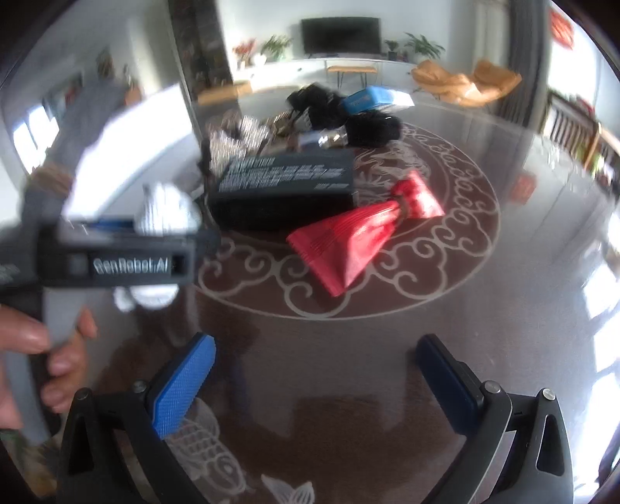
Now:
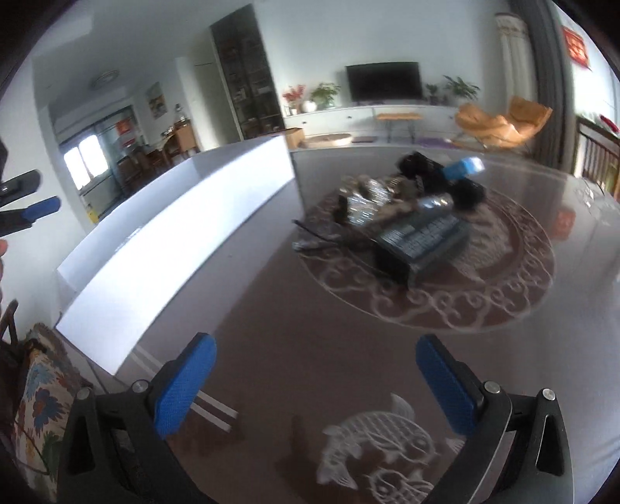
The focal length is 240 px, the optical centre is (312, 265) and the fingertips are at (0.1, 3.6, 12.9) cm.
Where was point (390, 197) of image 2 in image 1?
[271, 135]
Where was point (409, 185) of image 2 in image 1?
[300, 121]
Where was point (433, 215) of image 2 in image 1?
[312, 152]
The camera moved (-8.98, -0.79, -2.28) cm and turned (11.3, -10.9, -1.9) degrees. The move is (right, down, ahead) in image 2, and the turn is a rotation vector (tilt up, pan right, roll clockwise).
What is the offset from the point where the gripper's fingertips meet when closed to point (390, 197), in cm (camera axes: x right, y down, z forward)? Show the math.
In image 1: (271, 135)
Lens distortion: too large to triangulate
Estimated depth ≈ 29.8 cm
Right of the camera ≈ 10.4 cm
Down from the camera ≈ -9.1 cm
Offset = (right, down, depth) - fingertips = (10.4, -9.1, 29.8) - (0.1, 3.6, 12.9) = (10.3, -12.7, 16.9) cm
Is that point where the fingertips would close? no
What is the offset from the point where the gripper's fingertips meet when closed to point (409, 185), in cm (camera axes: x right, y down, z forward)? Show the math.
In image 1: (300, 121)
Lens distortion: too large to triangulate
Estimated depth ≈ 29.0 cm
Right of the camera ≈ 12.9 cm
Down from the camera ≈ -10.8 cm
Offset = (right, down, depth) - fingertips = (12.9, -10.8, 29.0) - (0.1, 3.6, 12.9) = (12.8, -14.4, 16.1) cm
Is that point where the fingertips would close? no
